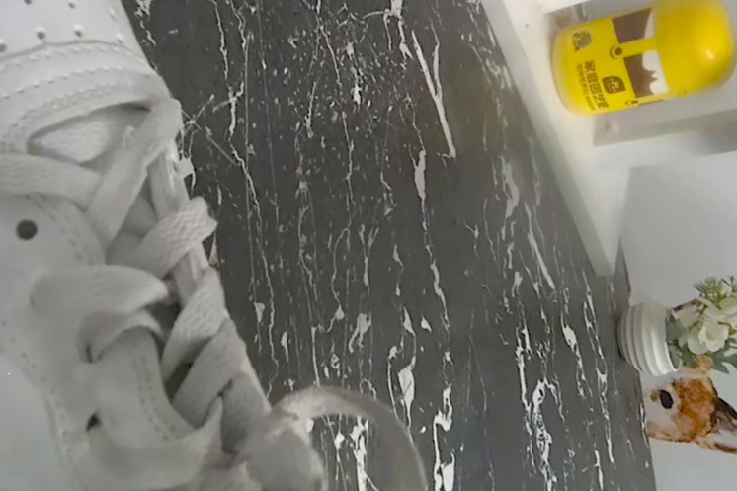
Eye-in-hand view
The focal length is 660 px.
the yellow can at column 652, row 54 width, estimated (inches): 2.6
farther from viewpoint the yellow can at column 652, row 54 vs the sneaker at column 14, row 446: yellow can
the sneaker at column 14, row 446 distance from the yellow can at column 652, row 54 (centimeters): 49.3
